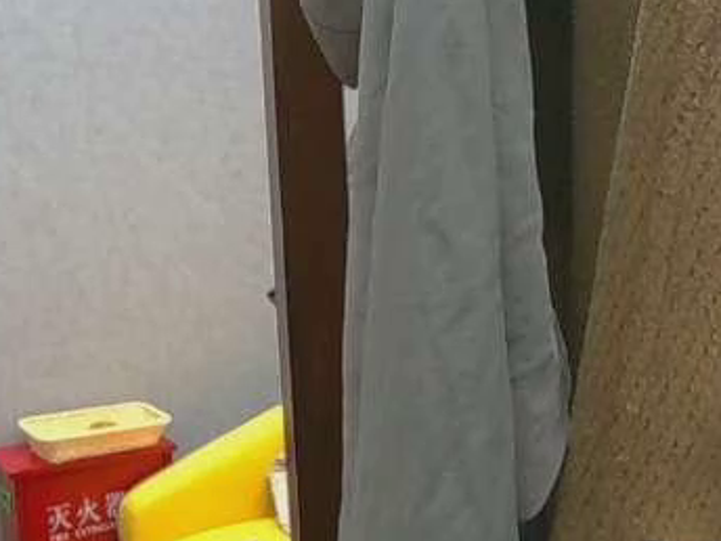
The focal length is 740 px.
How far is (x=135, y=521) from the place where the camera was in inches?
46.76

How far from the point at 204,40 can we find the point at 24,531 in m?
0.953

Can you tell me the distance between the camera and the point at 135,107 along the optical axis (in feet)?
4.635

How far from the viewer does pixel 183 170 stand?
1463 mm

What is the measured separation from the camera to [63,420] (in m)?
1.268

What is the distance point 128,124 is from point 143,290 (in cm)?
30.5

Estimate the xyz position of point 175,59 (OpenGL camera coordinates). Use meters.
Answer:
(-0.347, 0.392, -1.457)

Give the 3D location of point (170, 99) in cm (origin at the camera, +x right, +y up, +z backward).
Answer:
(-35.6, 31.8, -145.3)

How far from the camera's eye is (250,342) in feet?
5.060

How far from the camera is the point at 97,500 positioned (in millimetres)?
1214

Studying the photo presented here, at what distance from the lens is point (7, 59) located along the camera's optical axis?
129.4 centimetres

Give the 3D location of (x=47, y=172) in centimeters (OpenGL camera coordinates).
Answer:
(-54.3, 16.5, -132.4)

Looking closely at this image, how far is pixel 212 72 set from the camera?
1502 millimetres

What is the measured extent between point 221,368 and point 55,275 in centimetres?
36.3

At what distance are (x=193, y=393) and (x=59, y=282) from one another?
331 millimetres

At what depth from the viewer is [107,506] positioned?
1223 mm
